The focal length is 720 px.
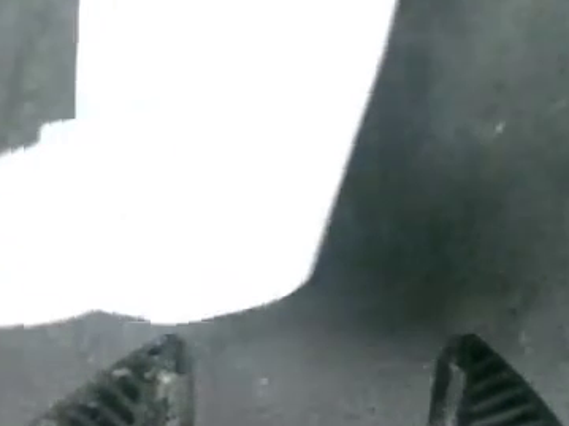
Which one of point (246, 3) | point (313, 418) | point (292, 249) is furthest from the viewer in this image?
point (313, 418)

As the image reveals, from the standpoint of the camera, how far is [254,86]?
10.2 centimetres

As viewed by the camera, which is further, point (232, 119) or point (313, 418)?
point (313, 418)

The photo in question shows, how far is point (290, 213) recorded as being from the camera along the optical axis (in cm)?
11.3

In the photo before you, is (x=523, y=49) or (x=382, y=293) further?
(x=382, y=293)

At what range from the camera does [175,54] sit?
3.93 inches

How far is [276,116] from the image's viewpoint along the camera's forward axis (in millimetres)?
104

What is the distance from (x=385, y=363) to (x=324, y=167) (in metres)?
0.042

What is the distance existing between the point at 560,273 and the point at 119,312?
0.243 ft

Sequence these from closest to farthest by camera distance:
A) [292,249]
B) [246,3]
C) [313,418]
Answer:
1. [246,3]
2. [292,249]
3. [313,418]

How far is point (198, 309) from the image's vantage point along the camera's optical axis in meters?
0.124

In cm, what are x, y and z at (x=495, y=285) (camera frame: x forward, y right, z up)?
(12.0, 3.4, -1.2)

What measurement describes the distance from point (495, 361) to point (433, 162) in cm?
3.5

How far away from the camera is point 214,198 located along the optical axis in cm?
11.2

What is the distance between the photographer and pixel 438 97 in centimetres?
10.2

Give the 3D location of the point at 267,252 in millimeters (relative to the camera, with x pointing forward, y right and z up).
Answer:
(117, -3, -6)

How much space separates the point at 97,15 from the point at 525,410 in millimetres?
82

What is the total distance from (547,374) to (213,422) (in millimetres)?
63

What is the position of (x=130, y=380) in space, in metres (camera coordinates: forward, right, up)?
(0.110, -0.024, -0.026)

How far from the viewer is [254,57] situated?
100mm

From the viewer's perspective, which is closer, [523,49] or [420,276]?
[523,49]

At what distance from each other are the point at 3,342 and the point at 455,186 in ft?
0.279

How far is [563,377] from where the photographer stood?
130mm
